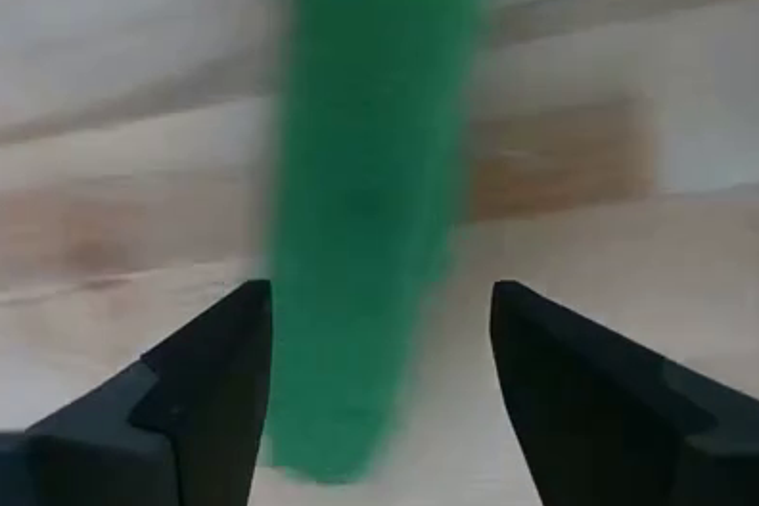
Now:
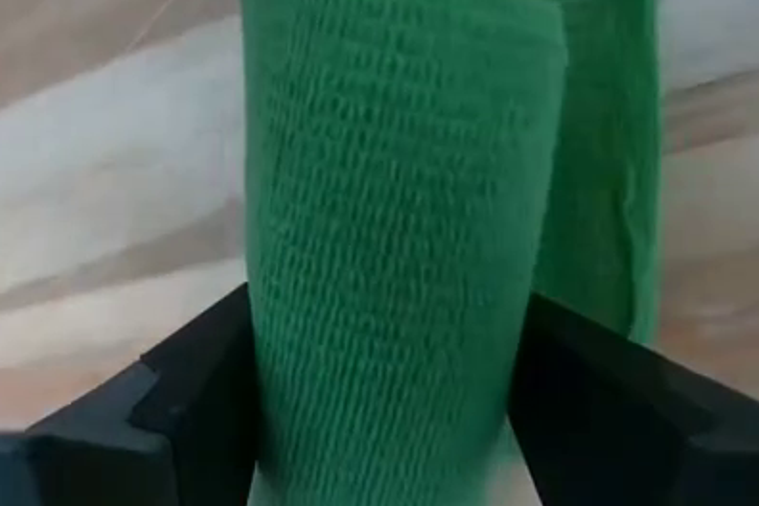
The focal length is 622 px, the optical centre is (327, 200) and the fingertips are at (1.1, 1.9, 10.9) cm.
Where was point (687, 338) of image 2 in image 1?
[501, 171]
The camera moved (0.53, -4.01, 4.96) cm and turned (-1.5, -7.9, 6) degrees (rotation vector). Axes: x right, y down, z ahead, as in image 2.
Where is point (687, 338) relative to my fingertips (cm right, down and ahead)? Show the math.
Match in image 1: (501, 171)
Lens distortion: small
Without the rotation = (501, 171) rotated by (1.5, 7.9, -6) degrees = (593, 129)
Parallax in y = 129 - 338 = -209 px
Pixels from centre = 129 - 200 = -71 px
Depth = (focal length * move down - pixels from centre * move ahead) / parallax = (622 * (-4.01) - (-71) * 4.96) / (-209) = (-2494.22 - (-352.16)) / (-209) = -2142.06 / (-209) = 10.2 cm
Right of the camera = (x - centre x) * depth / focal length = (687 - 327) * 10.2 / 622 = 5.9 cm
Down from the camera = (y - centre y) * depth / focal length = (338 - 200) * 10.2 / 622 = 2.3 cm
From the fingertips = (right, down, depth) - fingertips = (5.9, 2.3, 10.2) - (1.1, 1.9, 10.9) = (4.8, 0.4, -0.7) cm
Between the fingers? maybe
